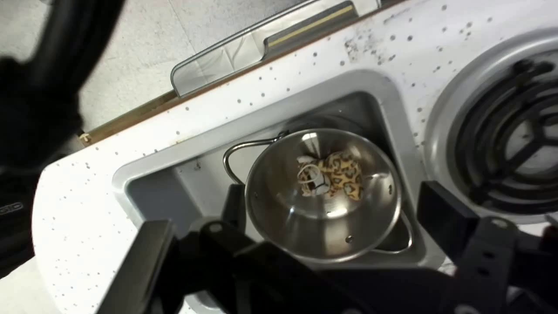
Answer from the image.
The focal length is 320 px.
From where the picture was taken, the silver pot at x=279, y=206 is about 12 inches away.
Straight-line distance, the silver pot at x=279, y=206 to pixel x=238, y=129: 4 inches.
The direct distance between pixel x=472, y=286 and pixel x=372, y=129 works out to 8 inches.
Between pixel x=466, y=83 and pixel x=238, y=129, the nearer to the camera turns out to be pixel x=466, y=83.
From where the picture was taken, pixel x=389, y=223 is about 10 inches away.
